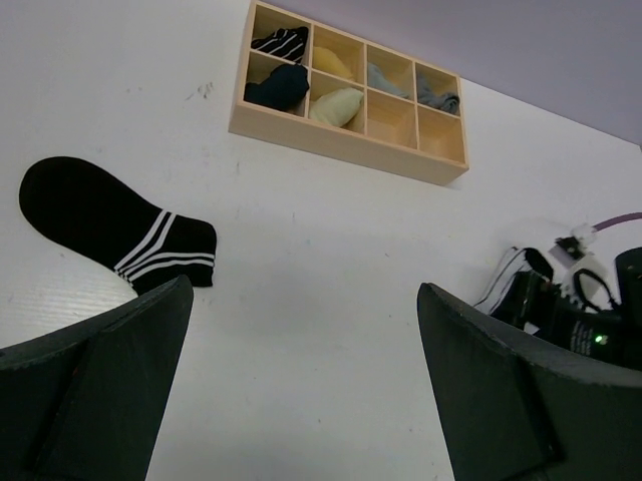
I need to know which of the surface at column 217, row 282 and the surface at column 76, row 425 is farther from the camera. -> The surface at column 217, row 282
what depth is the surface at column 206, row 82 at -> About 0.475 m
Tell which is farther away: the surface at column 115, row 261 or the surface at column 120, row 402. -> The surface at column 115, row 261
what is distance of the surface at column 65, row 125 to the camera -> About 0.400 m
Depth estimate for the surface at column 221, row 391, please. -> About 0.376 m
Q: distance between the surface at column 120, row 402 and the surface at column 76, row 425? -> About 0.017 m
Give me the direct distance from the surface at column 217, row 282 to the surface at column 65, row 125. -> About 0.224 m
